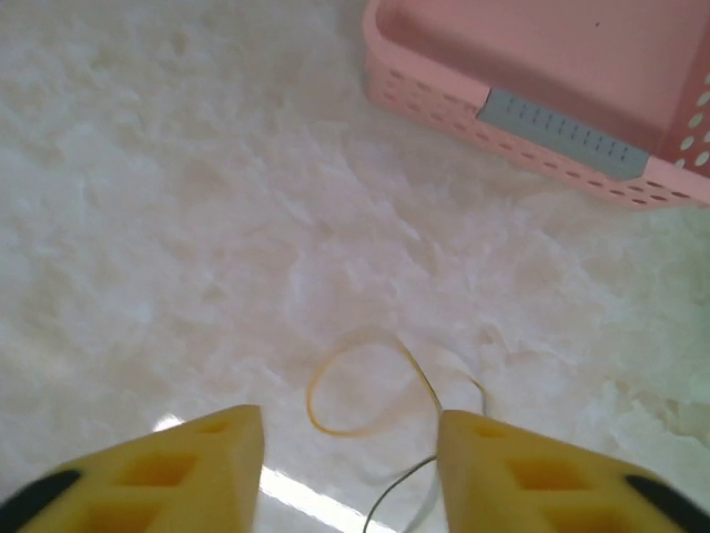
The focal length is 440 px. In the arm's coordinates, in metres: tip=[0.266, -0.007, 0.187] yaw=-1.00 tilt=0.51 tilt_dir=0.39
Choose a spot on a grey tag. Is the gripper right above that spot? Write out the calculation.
Grey tag: at (560, 133)
Where the gripper would land: (321, 338)
Offset right in the picture: about 0.103 m
Offset up in the picture: about 0.100 m
Picture right, in the arm's axes = (cos(yaw), sin(yaw)) = (cos(-1.00), sin(-1.00)) = (0.540, -0.841)
Picture up, in the arm's axes = (-sin(yaw), cos(yaw)) = (0.841, 0.540)
Move = offset right * picture right + offset up * picture up = 0.103 * (0.540, -0.841) + 0.100 * (0.841, 0.540) = (0.140, -0.033) m
Goal = tip + move = (0.266, -0.007) + (0.140, -0.033) = (0.406, -0.040) m
Distance to move = sqrt(0.140^2 + (-0.033)^2) = 0.144 m
Lined up (within 0.02 m)? 0.144 >= 0.02, so no
